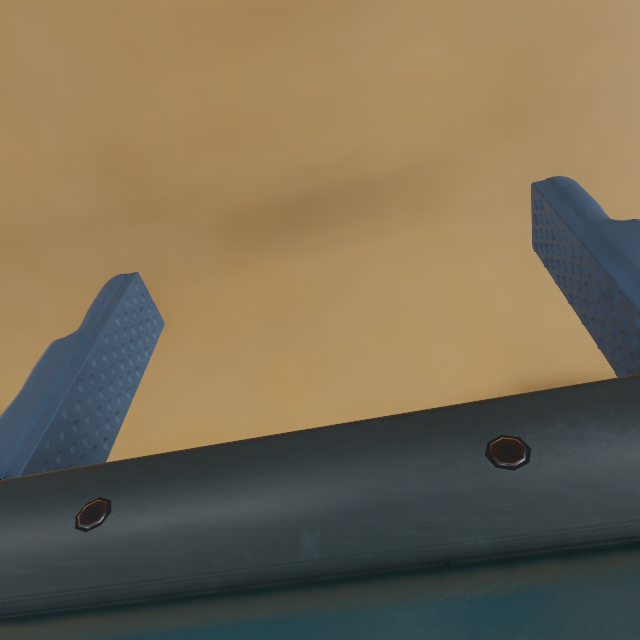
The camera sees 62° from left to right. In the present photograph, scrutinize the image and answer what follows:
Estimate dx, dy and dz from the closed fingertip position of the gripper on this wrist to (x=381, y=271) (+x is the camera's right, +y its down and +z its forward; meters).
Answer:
(0.019, 0.000, 0.040)

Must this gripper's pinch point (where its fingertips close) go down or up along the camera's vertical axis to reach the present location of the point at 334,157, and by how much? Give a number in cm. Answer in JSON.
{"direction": "up", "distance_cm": 3.4}

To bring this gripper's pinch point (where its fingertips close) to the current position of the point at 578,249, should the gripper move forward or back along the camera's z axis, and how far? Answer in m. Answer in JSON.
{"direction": "back", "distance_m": 0.041}

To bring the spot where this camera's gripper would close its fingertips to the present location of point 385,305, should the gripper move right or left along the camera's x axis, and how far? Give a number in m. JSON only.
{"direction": "right", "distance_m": 0.022}

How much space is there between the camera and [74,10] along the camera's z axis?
0.14 metres

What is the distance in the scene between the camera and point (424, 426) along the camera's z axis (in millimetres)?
64

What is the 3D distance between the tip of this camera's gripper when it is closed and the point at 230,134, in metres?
0.05

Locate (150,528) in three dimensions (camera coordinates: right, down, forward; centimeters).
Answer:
(-2.0, 2.4, 6.2)

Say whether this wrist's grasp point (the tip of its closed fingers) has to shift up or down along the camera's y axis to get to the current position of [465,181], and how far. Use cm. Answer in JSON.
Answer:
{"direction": "up", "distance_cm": 2.8}

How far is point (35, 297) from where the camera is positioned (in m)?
0.20

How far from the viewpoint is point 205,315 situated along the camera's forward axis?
204mm

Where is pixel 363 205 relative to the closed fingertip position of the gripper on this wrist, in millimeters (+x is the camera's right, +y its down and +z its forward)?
(11, -21, 25)

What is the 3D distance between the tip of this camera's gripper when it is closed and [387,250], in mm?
41

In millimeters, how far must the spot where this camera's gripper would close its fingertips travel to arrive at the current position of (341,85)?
52

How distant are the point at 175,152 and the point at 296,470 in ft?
0.44

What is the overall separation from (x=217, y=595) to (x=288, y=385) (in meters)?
0.17

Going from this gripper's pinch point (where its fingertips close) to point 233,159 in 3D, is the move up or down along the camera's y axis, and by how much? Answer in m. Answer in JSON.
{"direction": "up", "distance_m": 0.034}

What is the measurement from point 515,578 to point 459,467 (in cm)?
1.3

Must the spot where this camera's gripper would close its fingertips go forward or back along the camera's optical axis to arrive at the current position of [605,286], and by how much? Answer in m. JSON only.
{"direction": "back", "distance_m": 0.050}

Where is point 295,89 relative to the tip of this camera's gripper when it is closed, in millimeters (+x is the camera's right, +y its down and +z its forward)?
(-10, -51, 4)
